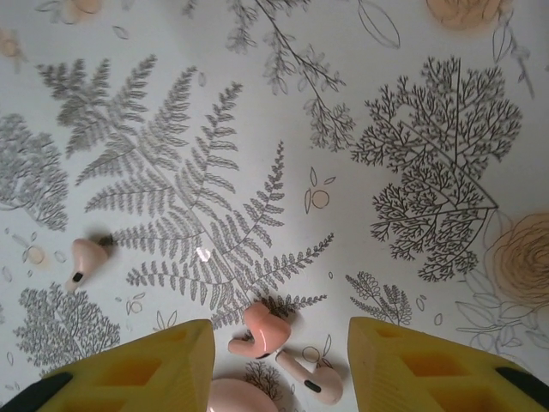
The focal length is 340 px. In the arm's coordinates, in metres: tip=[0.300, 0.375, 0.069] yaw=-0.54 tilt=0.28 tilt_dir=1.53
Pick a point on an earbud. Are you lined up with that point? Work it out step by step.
Earbud: at (269, 330)
Where the gripper would land: (296, 264)
Offset right in the image ≈ -0.011 m
Offset up in the image ≈ -0.025 m
Image right, in the arm's axes = (cos(yaw), sin(yaw)) = (cos(-0.54), sin(-0.54)) = (0.858, -0.514)
Image up, in the arm's axes = (-sin(yaw), cos(yaw)) = (0.514, 0.858)
Move = offset right × image right + offset up × image up = -0.011 × (0.858, -0.514) + (-0.025) × (0.514, 0.858) = (-0.022, -0.016) m
New position = tip + move = (0.300, 0.375) + (-0.022, -0.016) = (0.278, 0.359) m
Distance to move = √((-0.022)² + (-0.016)²) = 0.027 m
Lined up (within 0.02 m)? 0.027 ≥ 0.02, so no
